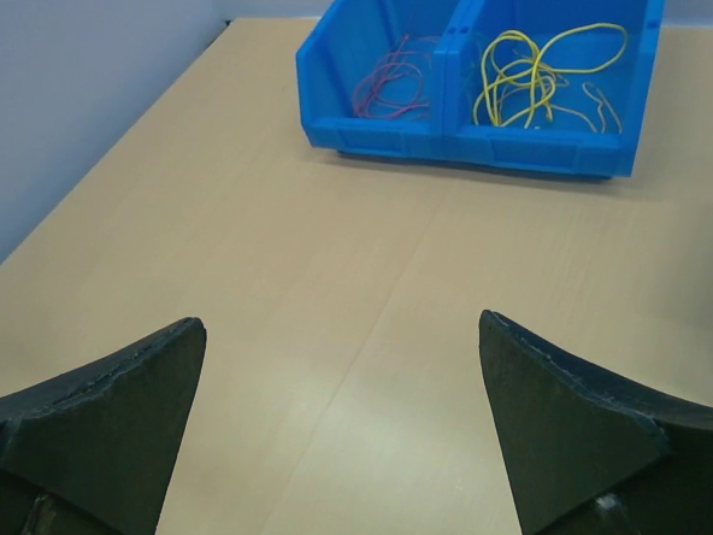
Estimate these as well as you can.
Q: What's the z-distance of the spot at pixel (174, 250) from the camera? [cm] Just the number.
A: 51.9
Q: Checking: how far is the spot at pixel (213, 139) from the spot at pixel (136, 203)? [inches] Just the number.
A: 5.0
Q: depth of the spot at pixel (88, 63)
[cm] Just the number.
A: 66.8
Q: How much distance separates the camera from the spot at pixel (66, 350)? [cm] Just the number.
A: 48.2
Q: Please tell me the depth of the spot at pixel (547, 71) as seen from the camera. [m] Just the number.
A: 0.474
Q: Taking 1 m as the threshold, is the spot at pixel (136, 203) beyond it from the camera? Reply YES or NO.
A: NO.
